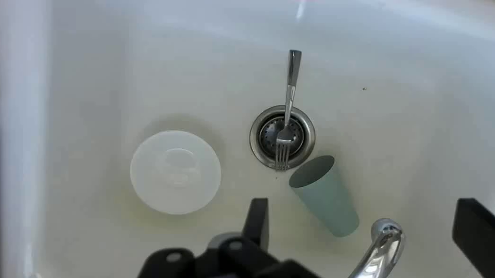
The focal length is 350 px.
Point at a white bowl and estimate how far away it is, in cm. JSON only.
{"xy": [175, 172], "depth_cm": 56.4}
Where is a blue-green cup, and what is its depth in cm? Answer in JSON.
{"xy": [326, 198], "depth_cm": 57.2}
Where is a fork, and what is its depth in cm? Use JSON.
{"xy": [290, 99], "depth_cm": 57.6}
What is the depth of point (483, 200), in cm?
47.9
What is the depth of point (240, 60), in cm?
54.7
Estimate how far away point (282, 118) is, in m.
0.586
